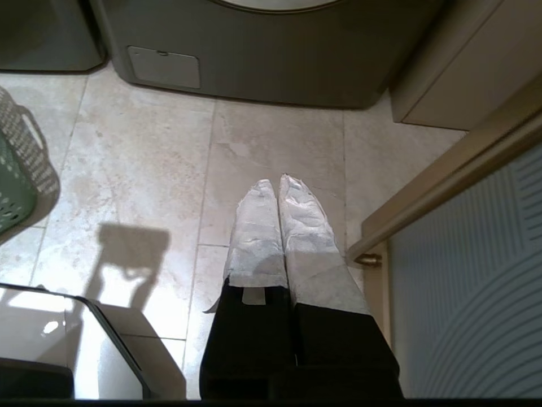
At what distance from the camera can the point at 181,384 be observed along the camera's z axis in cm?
68.3

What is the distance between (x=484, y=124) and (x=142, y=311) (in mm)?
657

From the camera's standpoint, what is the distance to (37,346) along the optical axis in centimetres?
46.1

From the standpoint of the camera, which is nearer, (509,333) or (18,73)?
(509,333)

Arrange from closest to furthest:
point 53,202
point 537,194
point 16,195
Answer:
point 537,194, point 16,195, point 53,202

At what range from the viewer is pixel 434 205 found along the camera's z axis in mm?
454

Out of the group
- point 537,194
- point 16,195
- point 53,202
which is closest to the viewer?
point 537,194

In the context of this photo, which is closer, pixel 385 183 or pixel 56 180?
pixel 56 180

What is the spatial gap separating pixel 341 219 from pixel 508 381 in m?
0.482

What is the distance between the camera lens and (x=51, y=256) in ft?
2.393

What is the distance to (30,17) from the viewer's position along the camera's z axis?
2.377ft

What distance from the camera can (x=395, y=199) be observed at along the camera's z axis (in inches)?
26.96

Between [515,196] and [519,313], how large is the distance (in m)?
0.125

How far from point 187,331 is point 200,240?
0.188m

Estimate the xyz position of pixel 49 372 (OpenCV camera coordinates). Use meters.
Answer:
(-0.289, 0.220, 0.453)

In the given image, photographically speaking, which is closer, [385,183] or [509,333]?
[509,333]

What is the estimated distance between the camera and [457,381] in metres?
0.478

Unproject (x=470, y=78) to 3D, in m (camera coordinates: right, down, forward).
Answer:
(0.418, -0.264, 0.795)

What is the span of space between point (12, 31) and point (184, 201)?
1.721ft

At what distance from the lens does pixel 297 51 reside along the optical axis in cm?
75.5

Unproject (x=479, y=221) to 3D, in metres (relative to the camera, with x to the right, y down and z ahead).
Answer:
(0.260, 0.022, 0.475)

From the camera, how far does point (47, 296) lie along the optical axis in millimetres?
482

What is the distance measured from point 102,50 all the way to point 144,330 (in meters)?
0.667
